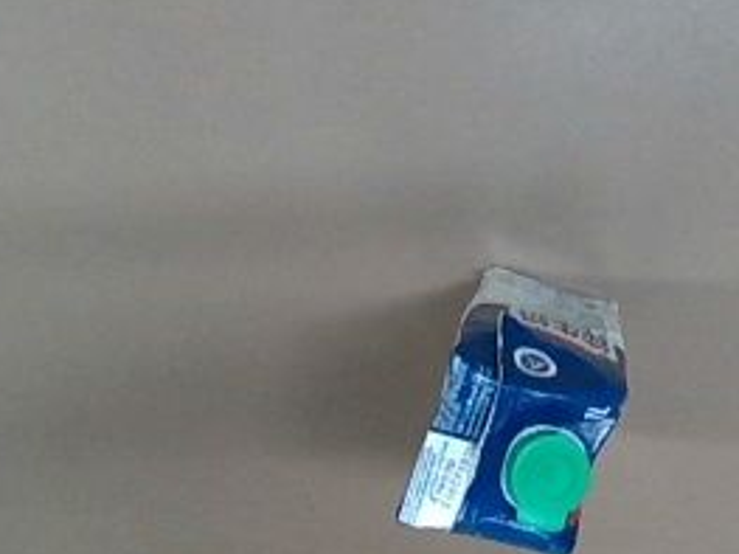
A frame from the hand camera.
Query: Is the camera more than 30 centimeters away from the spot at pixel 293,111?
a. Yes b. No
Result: a
